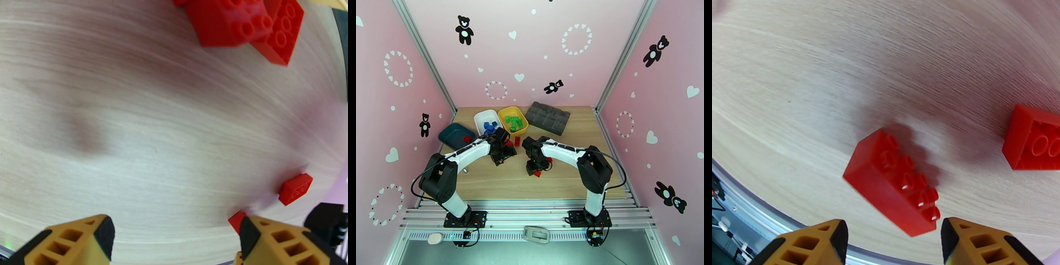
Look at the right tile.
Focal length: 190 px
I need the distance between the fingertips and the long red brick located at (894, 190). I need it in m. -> 0.024 m
